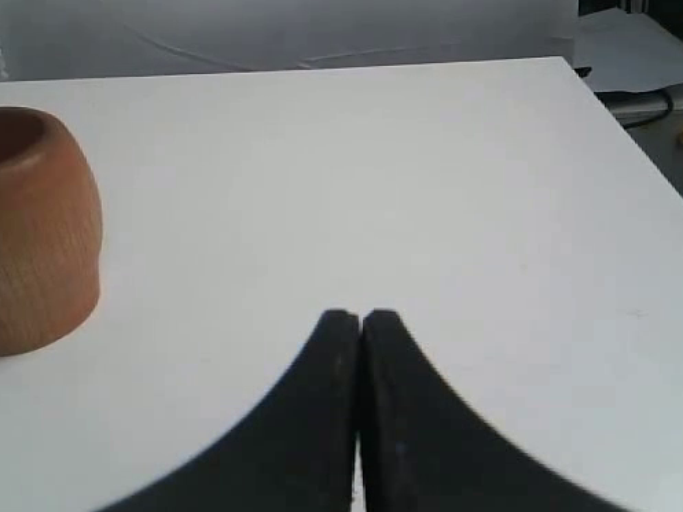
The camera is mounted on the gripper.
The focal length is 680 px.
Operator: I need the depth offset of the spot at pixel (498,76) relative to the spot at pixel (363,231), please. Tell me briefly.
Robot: Estimated 205 mm.
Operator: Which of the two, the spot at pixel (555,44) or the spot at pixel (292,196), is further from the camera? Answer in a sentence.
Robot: That would be the spot at pixel (555,44).
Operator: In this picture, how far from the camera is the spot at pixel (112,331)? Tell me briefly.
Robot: Looks like 393 mm.
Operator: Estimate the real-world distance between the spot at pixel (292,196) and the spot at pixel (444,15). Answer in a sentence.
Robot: It's about 375 mm.
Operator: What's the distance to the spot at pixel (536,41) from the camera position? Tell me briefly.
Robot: Roughly 762 mm.
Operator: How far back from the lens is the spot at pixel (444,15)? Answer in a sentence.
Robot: Its depth is about 754 mm.
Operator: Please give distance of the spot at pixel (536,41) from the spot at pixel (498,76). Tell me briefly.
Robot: Straight line: 131 mm.
